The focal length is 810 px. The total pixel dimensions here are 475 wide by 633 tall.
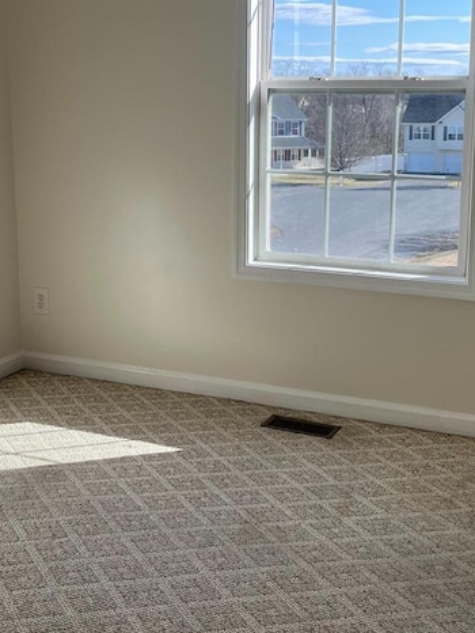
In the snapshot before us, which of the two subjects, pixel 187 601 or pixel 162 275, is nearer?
pixel 187 601

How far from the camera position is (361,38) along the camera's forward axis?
130 inches

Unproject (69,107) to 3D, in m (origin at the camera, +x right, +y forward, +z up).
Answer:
(-0.80, 3.80, 1.00)

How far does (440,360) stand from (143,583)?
158cm

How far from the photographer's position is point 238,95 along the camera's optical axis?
3.45 meters

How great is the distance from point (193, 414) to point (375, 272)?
3.32 ft

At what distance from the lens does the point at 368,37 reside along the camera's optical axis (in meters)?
3.29

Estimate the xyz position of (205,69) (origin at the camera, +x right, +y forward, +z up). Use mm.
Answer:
(-141, 3484, 1086)

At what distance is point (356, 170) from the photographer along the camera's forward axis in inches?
135

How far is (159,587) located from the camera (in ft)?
7.99

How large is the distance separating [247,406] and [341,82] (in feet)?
4.90

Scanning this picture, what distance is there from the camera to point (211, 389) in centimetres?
384

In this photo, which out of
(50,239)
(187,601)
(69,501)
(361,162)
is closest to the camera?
(187,601)

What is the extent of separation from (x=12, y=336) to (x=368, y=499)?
6.90 ft

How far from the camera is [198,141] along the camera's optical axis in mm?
3582

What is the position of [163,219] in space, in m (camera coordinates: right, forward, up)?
(-0.34, 3.75, 0.45)

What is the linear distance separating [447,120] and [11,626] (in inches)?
94.1

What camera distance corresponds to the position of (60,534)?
106 inches

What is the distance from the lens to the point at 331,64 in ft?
11.1

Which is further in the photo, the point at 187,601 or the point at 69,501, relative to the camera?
the point at 69,501

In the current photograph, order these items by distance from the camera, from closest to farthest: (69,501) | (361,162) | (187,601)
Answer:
(187,601)
(69,501)
(361,162)

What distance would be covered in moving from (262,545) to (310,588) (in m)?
0.27
